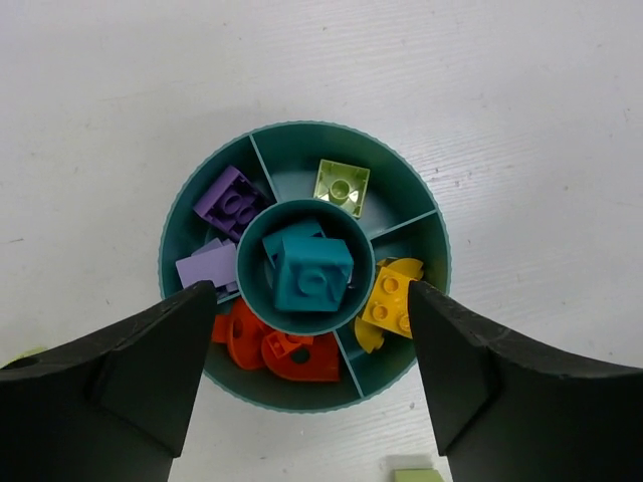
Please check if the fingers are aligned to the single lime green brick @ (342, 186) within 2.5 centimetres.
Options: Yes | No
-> No
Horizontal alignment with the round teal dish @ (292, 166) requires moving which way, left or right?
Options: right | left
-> left
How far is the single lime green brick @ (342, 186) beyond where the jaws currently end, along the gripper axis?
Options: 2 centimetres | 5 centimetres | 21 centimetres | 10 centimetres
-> 10 centimetres
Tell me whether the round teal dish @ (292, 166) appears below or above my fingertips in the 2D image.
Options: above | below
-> above
